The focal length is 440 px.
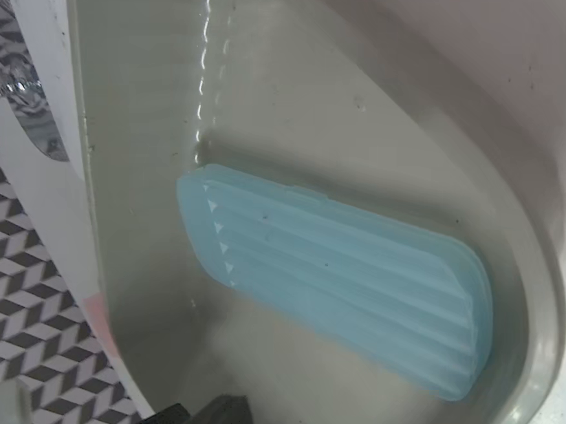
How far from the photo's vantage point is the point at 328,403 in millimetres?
327

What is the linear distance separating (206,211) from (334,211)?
0.342ft

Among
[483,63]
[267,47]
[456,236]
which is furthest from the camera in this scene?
[267,47]

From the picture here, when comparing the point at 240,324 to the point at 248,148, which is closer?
the point at 248,148

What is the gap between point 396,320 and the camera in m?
0.209

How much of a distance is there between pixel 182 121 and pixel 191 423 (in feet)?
0.715

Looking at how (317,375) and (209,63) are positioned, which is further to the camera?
(317,375)

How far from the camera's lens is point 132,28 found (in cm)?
24.1

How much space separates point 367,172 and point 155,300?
0.793ft

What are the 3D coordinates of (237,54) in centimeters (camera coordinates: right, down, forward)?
(-2.3, -8.1, 25.0)

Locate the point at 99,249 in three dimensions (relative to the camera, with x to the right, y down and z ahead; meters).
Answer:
(-0.111, 0.020, 0.340)

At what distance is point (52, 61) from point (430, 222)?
0.337 meters

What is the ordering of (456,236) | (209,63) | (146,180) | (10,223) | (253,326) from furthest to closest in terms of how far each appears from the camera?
(10,223), (253,326), (146,180), (209,63), (456,236)

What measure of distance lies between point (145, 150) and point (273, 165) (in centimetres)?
8.0

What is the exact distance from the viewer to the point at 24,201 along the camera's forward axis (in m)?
0.739

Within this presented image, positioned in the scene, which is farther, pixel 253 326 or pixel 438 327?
pixel 253 326

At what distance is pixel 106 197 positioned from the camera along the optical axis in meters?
0.314

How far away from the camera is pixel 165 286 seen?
0.399m

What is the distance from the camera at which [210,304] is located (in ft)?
1.304

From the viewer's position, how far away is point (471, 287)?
0.561ft

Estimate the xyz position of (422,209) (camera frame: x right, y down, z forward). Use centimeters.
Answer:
(6.4, 0.0, 19.4)

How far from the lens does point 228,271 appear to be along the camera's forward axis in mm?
309

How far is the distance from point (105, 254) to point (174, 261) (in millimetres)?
58
